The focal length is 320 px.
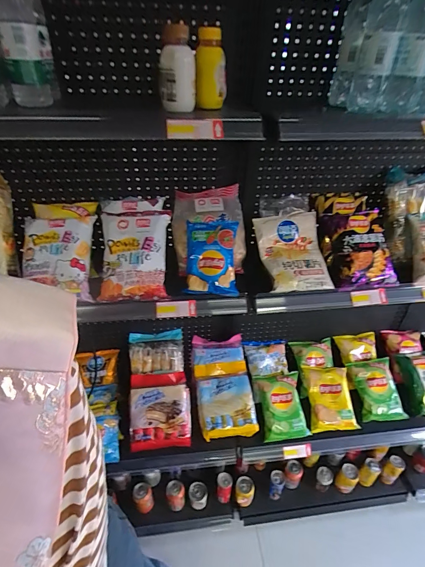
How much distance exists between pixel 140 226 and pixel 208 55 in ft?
1.26

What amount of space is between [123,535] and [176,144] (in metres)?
0.79

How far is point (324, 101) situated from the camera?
0.78 metres

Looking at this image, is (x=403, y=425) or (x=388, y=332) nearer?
(x=403, y=425)

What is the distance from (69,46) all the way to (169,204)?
37.9 cm

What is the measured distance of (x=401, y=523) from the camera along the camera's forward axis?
1.19m

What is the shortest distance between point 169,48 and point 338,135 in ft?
1.01

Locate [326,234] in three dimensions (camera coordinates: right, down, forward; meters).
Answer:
(0.311, -0.135, 0.883)

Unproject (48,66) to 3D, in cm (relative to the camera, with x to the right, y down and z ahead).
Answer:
(-30.1, -39.8, 59.3)

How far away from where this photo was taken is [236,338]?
1.20m

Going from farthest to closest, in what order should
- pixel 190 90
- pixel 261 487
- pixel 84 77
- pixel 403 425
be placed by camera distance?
pixel 261 487
pixel 403 425
pixel 84 77
pixel 190 90

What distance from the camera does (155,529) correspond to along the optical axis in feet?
3.76

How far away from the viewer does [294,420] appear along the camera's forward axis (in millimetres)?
1079

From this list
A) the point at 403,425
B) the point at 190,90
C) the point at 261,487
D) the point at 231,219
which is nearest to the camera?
the point at 190,90

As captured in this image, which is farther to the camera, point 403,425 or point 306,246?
point 403,425

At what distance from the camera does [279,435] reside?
107.1cm

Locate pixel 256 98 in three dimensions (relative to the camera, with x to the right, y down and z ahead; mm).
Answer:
(107, -448, 784)

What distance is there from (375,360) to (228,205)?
0.83m

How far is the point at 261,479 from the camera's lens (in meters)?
1.27

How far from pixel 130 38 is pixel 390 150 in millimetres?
688

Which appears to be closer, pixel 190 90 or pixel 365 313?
pixel 190 90

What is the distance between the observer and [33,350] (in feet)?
0.62

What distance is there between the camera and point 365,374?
118.0 cm
